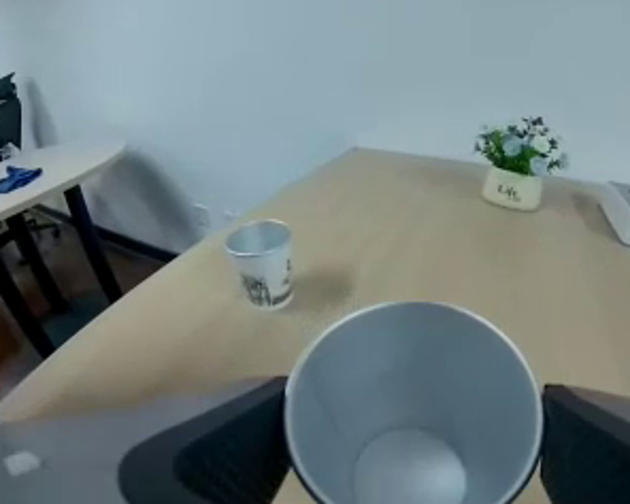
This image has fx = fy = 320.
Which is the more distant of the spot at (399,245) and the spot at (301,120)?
the spot at (301,120)
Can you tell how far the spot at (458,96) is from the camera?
73.0 centimetres
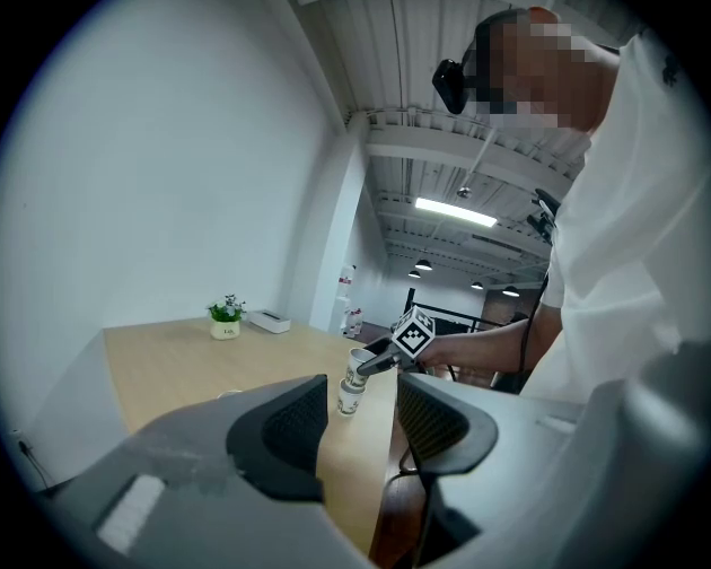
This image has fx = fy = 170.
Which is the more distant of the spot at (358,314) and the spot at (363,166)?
the spot at (358,314)
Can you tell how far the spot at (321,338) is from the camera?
93.0 centimetres
